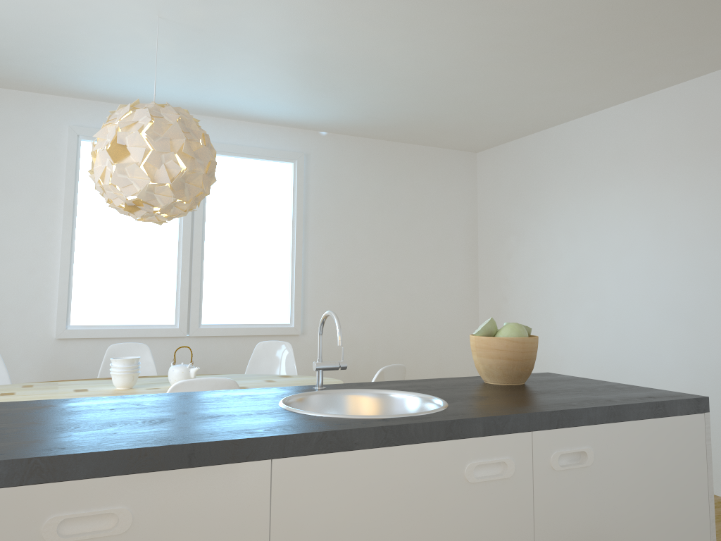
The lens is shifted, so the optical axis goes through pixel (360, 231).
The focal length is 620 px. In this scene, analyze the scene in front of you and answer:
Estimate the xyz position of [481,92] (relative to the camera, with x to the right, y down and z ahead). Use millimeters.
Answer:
(883, -1006, 4529)

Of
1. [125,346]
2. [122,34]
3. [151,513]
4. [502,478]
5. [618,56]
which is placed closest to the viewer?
[151,513]

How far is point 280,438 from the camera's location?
113 centimetres

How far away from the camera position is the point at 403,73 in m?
4.16

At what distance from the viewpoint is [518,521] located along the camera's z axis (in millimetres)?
1341

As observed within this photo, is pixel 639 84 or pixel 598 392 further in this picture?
pixel 639 84

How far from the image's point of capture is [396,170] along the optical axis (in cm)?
593

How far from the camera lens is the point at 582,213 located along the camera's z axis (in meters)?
5.04

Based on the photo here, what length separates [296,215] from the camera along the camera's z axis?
539 centimetres

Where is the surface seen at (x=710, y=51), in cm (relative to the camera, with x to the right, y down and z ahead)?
(211, -108, 376)

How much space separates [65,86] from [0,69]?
1.41ft

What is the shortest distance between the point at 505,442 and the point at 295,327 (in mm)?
4057

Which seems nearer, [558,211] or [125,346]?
[125,346]

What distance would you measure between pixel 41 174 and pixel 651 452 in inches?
175

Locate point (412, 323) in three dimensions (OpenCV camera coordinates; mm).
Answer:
(493, 869, 5853)

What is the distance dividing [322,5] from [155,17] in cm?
92

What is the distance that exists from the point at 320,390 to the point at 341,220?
13.0 feet

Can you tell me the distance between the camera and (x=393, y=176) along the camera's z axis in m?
5.91

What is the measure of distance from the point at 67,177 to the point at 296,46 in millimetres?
2118

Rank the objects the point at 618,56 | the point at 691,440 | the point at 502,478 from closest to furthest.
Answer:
the point at 502,478 < the point at 691,440 < the point at 618,56

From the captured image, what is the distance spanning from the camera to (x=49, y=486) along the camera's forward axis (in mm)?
963

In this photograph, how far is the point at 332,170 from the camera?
18.5 feet

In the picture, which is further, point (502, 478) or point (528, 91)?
point (528, 91)
